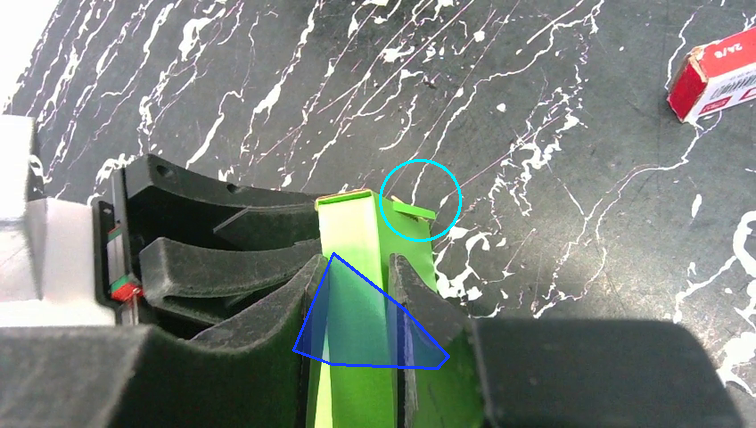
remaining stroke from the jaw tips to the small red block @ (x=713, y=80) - 0.049 m.
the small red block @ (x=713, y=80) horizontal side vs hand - Right.
